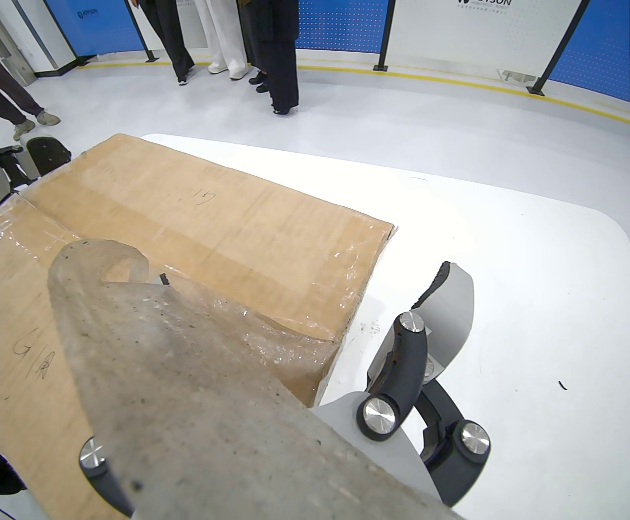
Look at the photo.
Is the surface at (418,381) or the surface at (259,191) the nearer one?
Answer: the surface at (418,381)
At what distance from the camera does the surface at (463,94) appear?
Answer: 1952 millimetres
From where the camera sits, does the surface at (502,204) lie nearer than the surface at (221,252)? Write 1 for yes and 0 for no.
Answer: 0
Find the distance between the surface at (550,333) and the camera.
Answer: 269 millimetres
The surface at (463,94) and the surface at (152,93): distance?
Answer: 2867 millimetres
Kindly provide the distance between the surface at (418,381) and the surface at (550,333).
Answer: 350 millimetres
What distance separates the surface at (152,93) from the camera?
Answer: 2155 millimetres
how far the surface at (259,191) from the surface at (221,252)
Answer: 61 millimetres
